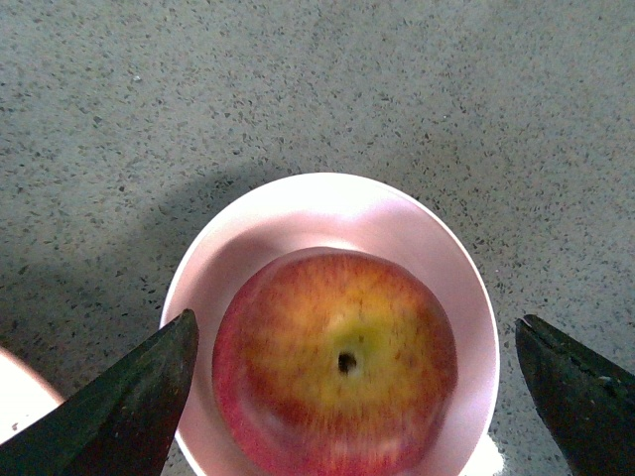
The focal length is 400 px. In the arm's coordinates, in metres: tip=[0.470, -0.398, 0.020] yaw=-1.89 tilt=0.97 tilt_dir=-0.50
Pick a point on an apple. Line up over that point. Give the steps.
Apple: at (337, 388)
Spot straight below the gripper: (351, 327)
Error right in the image ≈ -0.003 m
Error up in the image ≈ -0.016 m
Image right, in the arm's axes = (cos(yaw), sin(yaw)) = (cos(-1.89), sin(-1.89)) = (-0.314, -0.949)
Image up, in the arm's axes = (-sin(yaw), cos(yaw)) = (0.949, -0.314)
Move = error right * image right + error up * image up = -0.003 * (-0.314, -0.949) + (-0.016) * (0.949, -0.314) = (-0.014, 0.008) m
Goal = tip + move = (0.470, -0.398) + (-0.014, 0.008) = (0.456, -0.390) m
Distance to move = sqrt((-0.014)^2 + 0.008^2) = 0.016 m
Lined up before the move (within 0.02 m)? 0.016 < 0.02, so yes
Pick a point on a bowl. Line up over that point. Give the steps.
Bowl: at (327, 193)
Spot straight below the gripper: (351, 327)
Error right in the image ≈ 0.001 m
Error up in the image ≈ 0.052 m
Image right, in the arm's axes = (cos(yaw), sin(yaw)) = (cos(-1.89), sin(-1.89)) = (-0.314, -0.949)
Image up, in the arm's axes = (-sin(yaw), cos(yaw)) = (0.949, -0.314)
Move = error right * image right + error up * image up = 0.001 * (-0.314, -0.949) + 0.052 * (0.949, -0.314) = (0.049, -0.017) m
Goal = tip + move = (0.470, -0.398) + (0.049, -0.017) = (0.519, -0.415) m
Distance to move = sqrt(0.049^2 + (-0.017)^2) = 0.052 m
Lined up before the move (within 0.02 m)? 0.052 >= 0.02, so no
